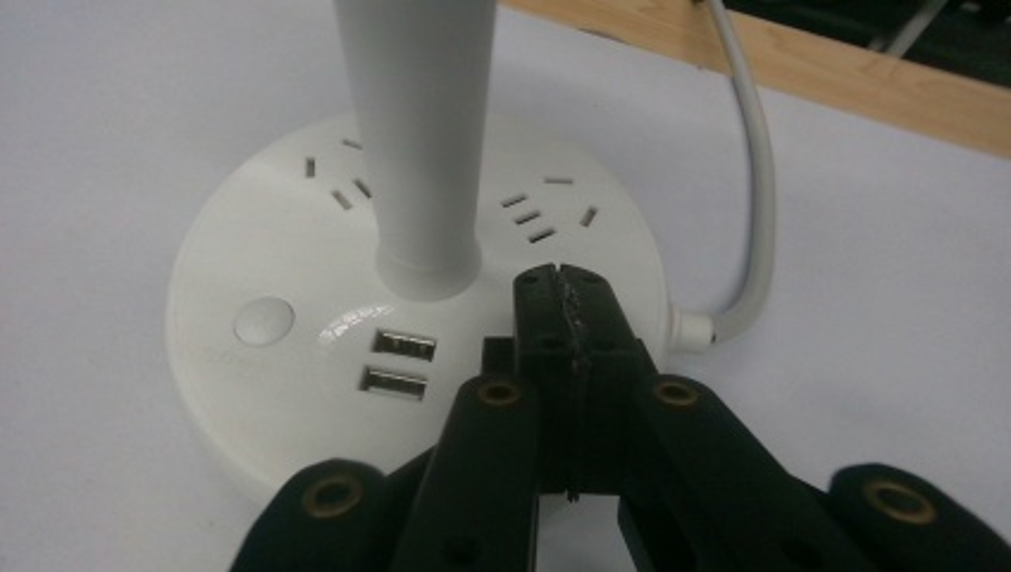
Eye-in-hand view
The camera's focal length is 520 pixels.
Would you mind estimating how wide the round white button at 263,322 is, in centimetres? Somewhere near 1.2 cm.
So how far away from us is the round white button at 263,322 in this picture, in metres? It's 0.110 m away.
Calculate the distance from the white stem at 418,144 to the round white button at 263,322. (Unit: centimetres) roughly 5.6 cm
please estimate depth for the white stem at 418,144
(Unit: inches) The depth is 3.3 in.
